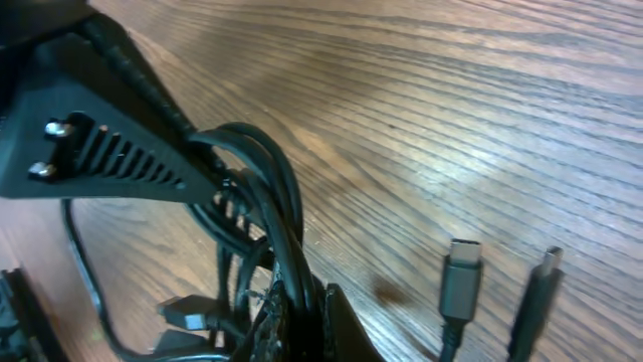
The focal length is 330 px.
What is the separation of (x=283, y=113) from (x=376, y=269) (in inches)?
5.51

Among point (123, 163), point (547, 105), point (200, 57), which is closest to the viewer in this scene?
point (123, 163)

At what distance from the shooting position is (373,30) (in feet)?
0.77

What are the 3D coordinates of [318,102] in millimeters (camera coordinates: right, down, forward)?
(0, -59, 250)

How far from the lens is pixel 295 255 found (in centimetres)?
9.2

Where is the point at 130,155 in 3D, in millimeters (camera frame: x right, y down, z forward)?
(-76, -10, 131)

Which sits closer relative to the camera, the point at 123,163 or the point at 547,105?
the point at 123,163

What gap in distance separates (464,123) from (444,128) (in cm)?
1.2

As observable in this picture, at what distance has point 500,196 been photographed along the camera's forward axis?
0.617ft

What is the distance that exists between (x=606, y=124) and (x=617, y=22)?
54mm

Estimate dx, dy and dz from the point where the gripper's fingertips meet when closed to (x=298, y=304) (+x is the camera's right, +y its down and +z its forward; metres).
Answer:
(-0.005, -0.005, -0.016)

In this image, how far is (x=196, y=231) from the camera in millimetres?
298

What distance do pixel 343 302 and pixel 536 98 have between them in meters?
0.18

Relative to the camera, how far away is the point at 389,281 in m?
0.21

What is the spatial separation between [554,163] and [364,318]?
0.15 metres

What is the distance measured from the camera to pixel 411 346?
0.20 meters

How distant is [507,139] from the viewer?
0.619ft

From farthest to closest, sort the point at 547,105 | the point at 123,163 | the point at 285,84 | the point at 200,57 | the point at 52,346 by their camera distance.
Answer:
the point at 52,346
the point at 200,57
the point at 285,84
the point at 547,105
the point at 123,163

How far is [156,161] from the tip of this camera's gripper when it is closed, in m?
0.09

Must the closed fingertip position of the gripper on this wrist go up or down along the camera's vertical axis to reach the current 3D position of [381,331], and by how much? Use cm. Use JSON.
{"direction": "down", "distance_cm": 6.5}

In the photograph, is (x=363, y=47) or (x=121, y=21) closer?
(x=363, y=47)

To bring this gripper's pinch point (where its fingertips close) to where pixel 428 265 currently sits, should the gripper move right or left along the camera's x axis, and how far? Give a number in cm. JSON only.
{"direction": "right", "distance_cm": 6.9}

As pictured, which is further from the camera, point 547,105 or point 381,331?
point 381,331

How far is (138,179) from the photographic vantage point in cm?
13.8

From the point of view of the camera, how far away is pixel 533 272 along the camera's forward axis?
0.582 feet

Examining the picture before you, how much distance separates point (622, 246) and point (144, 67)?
0.783ft

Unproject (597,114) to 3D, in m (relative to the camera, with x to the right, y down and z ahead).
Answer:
(0.147, -0.034, 0.171)
